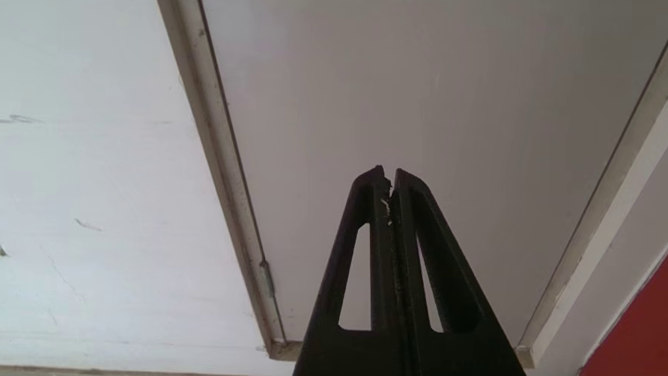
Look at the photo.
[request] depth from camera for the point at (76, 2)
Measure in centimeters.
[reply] 51.2
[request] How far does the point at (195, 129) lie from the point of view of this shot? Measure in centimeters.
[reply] 61.6
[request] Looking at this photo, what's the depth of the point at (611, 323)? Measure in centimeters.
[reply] 85.1
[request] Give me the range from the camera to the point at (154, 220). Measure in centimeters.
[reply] 74.6
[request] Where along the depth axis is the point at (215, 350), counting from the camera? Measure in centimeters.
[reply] 104.3
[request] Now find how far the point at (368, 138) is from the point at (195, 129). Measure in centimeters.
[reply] 22.1
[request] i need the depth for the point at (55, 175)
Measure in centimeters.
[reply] 69.2
